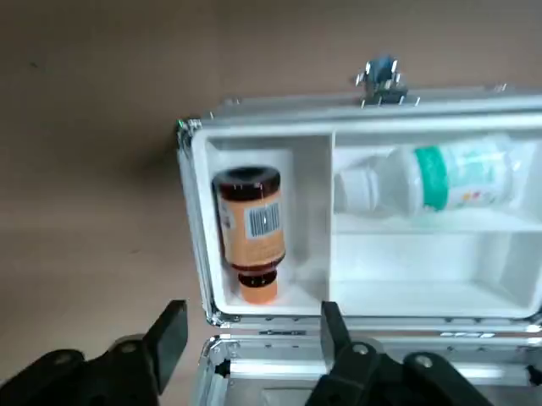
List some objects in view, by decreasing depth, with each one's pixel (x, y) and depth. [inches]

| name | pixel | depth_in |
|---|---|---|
| silver first aid case | [463, 287] | 10.5 |
| brown medicine bottle | [248, 198] | 8.3 |
| white plastic bottle | [480, 172] | 7.7 |

